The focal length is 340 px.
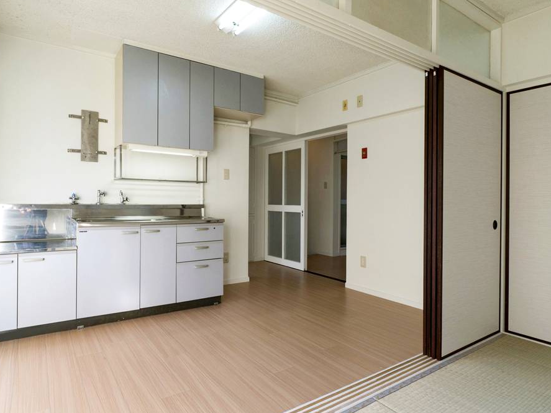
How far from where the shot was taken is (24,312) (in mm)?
2608

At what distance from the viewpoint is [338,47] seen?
11.0 feet

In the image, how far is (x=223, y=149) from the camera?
4.39 m

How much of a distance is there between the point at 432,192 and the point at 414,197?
124 centimetres

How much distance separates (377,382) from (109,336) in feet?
6.76

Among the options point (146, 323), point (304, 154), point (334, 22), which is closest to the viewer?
point (334, 22)

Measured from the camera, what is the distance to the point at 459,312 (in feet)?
8.62

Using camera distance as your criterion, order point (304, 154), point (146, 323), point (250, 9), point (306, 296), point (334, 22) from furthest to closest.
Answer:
1. point (304, 154)
2. point (306, 296)
3. point (146, 323)
4. point (250, 9)
5. point (334, 22)

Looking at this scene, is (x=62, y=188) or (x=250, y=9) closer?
(x=250, y=9)

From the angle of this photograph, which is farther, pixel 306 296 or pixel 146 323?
pixel 306 296

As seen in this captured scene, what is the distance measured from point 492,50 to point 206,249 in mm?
3218

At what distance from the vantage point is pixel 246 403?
1900 millimetres

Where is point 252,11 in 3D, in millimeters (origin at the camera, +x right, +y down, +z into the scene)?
(-183, -1515, 2625)

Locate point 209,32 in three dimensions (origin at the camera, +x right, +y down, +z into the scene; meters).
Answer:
(-0.59, -1.55, 3.01)

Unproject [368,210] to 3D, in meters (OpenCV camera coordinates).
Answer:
(1.12, 0.04, 4.22)

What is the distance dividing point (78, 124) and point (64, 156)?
0.35 m

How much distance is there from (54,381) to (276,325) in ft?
5.59

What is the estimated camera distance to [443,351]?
249 cm

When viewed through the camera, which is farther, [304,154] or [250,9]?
[304,154]

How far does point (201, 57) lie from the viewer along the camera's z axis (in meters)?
3.55

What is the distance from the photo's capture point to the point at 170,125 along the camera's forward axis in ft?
11.3

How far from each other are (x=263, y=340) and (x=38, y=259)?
1889 mm

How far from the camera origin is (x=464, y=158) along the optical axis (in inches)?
104
